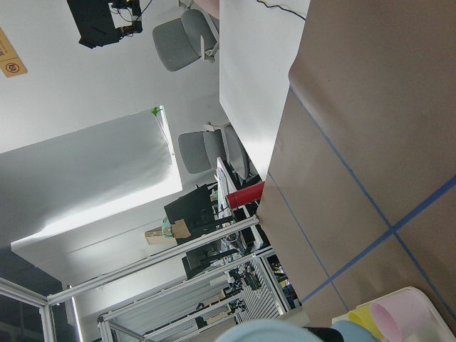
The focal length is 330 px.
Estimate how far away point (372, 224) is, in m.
0.672
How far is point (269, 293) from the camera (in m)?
1.979
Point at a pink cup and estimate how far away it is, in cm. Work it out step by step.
Position in the image: (401, 313)
Opposite edges: (377, 326), (425, 302)
Apparent size = √((425 - 377)² + (326 - 302)²) = 54 px
Real size ≈ 9.9 cm
Depth = focal length × real size / apparent size = 330 × 9.9 / 54 = 60.5 cm
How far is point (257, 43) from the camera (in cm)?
112.5
